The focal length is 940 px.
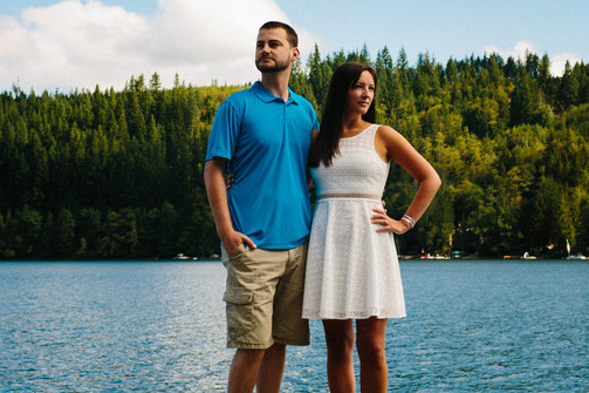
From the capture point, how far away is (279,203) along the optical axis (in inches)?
279

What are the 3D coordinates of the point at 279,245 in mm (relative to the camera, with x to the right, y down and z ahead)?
(-112, 366, 7075)

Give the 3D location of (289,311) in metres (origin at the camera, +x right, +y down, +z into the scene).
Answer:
(-0.03, 0.88, 7.25)

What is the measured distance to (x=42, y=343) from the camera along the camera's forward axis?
38.8m

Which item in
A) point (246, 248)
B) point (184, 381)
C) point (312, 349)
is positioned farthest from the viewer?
point (312, 349)

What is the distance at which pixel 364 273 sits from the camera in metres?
7.06

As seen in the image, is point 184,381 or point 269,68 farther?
point 184,381

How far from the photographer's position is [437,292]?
76154mm

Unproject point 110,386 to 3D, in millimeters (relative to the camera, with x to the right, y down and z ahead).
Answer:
(-5107, 5265, 26551)

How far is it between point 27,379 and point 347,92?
23.2 meters

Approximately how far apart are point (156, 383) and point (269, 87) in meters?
21.5

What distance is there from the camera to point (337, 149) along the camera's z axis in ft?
23.3

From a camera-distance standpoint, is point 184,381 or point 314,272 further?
point 184,381

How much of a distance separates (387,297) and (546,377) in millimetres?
22658

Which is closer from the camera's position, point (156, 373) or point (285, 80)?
point (285, 80)

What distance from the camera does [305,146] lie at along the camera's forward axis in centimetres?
727

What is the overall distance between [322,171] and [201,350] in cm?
3041

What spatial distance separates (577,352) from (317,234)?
2997cm

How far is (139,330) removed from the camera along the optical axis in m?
44.8

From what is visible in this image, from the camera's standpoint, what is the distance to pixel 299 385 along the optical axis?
1056 inches

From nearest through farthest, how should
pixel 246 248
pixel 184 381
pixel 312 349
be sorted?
pixel 246 248 → pixel 184 381 → pixel 312 349

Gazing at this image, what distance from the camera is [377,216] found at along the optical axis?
7.06 meters

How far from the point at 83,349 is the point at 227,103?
3120cm
